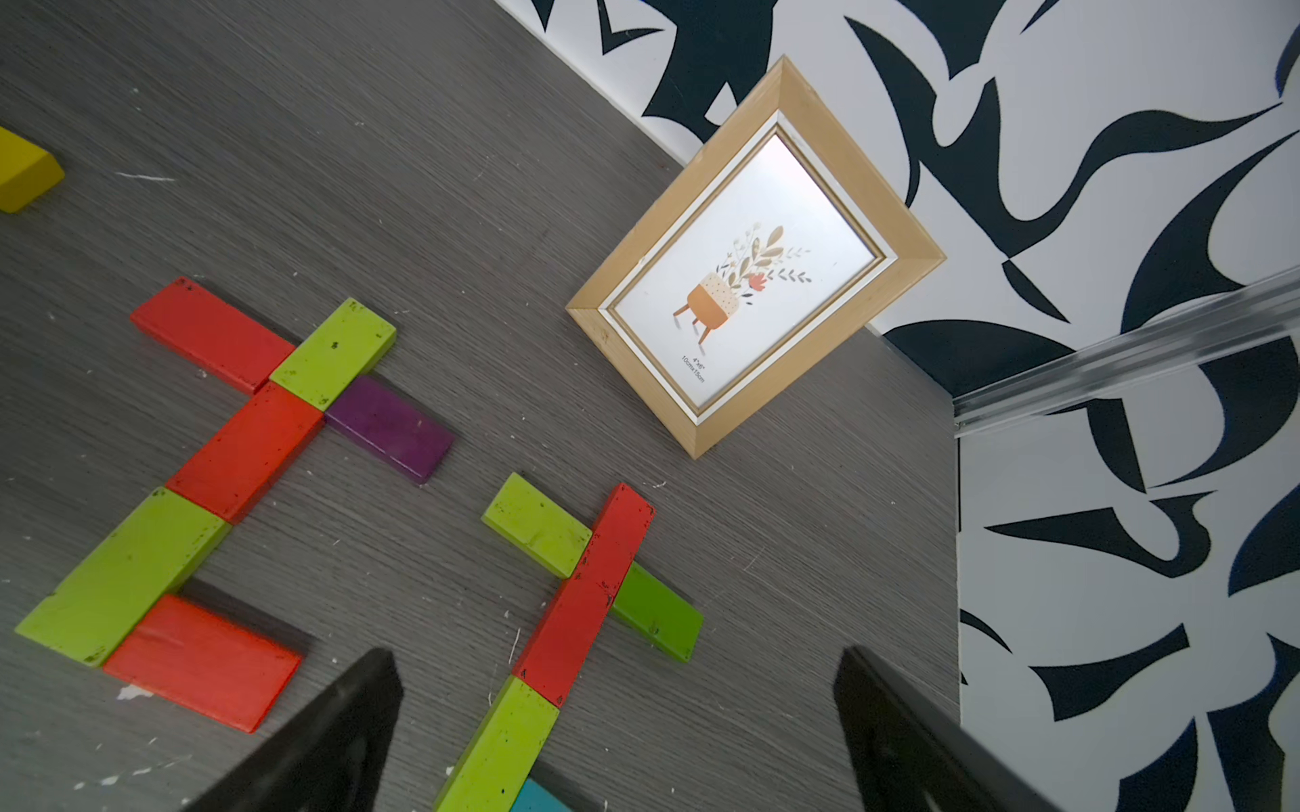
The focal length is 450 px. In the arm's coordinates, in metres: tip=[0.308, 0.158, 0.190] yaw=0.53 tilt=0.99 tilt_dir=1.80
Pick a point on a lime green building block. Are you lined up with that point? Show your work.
Lime green building block: at (489, 773)
Going straight down, the gripper lands at: (489, 658)
Gap right in the picture ~ 0.004 m
Gap up in the picture ~ -0.044 m
Picture right, in the arm's axes = (cos(yaw), sin(yaw)) = (cos(0.53), sin(0.53)) = (0.863, 0.506)
Picture up, in the arm's axes = (-sin(yaw), cos(yaw)) = (-0.506, 0.863)
Move = gap right * picture right + gap up * picture up = 0.004 * (0.863, 0.506) + (-0.044) * (-0.506, 0.863) = (0.026, -0.036) m
New position = tip + move = (0.308, 0.158) + (0.026, -0.036) = (0.334, 0.122) m
Length of the move = sqrt(0.026**2 + (-0.036)**2) = 0.044 m
Lined up (within 0.02 m)? 0.044 >= 0.02, so no
